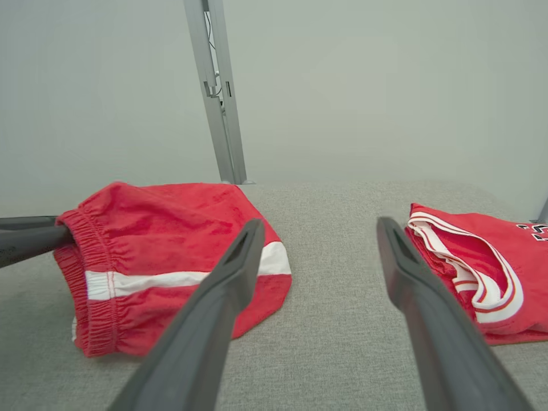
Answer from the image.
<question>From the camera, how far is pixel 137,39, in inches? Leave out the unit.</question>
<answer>26.3</answer>
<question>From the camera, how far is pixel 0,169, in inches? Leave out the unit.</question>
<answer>34.4</answer>
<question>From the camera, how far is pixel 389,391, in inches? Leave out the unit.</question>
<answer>7.9</answer>
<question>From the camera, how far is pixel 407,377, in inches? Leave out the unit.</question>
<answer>8.1</answer>
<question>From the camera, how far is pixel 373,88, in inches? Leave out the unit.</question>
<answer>26.4</answer>
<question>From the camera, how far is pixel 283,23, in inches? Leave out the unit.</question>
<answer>24.5</answer>
